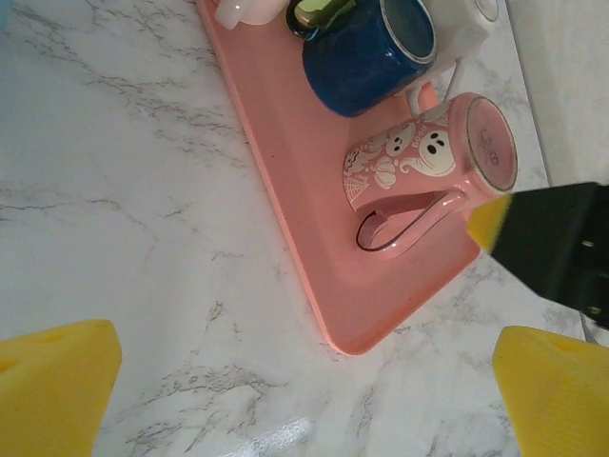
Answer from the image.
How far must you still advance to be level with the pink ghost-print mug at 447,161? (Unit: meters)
0.184 m
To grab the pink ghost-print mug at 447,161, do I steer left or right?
Right
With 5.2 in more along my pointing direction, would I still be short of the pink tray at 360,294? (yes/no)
Yes
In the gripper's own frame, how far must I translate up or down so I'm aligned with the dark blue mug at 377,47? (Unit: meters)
0.053 m up
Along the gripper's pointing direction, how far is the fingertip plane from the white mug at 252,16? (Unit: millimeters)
272 mm
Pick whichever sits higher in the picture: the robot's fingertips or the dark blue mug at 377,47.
The dark blue mug at 377,47
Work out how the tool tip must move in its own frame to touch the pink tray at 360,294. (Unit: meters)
0.046 m right, 0.141 m down and 0.189 m forward
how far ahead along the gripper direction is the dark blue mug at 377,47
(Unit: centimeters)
24.5 cm
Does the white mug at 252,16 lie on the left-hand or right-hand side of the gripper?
Left
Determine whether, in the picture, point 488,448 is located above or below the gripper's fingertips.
Below
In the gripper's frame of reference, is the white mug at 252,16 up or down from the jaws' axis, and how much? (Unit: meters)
0.073 m up
